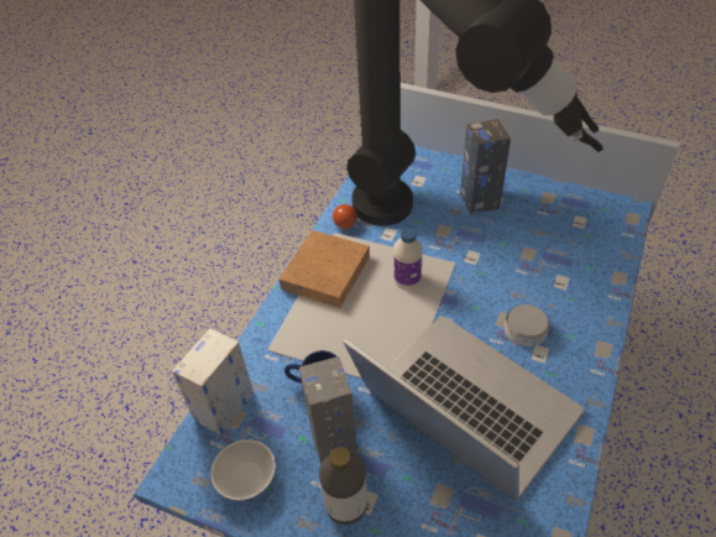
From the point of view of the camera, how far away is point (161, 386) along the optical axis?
6.807 ft

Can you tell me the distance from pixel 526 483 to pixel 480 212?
66.5 centimetres

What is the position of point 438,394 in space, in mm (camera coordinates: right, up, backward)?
(148, -229, -1209)

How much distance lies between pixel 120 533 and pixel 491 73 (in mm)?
1504

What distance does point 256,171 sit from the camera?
275.3cm

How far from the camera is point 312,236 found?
4.793 ft

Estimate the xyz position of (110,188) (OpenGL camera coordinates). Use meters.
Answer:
(-0.987, 0.320, -2.715)

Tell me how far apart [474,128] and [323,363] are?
67.8cm

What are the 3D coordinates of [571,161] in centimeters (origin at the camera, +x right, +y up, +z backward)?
(50.9, 25.5, -156.0)

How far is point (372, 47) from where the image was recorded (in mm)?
1229

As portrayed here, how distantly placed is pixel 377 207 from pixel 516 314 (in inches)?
16.45

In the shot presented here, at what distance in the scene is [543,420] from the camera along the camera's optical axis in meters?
1.164

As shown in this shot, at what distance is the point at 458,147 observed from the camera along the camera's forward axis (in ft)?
5.485

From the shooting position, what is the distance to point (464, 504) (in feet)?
3.552

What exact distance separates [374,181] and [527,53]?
53.4 cm

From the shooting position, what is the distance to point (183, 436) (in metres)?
1.192

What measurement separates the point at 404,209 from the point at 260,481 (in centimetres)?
68.5

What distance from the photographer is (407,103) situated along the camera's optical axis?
64.59 inches
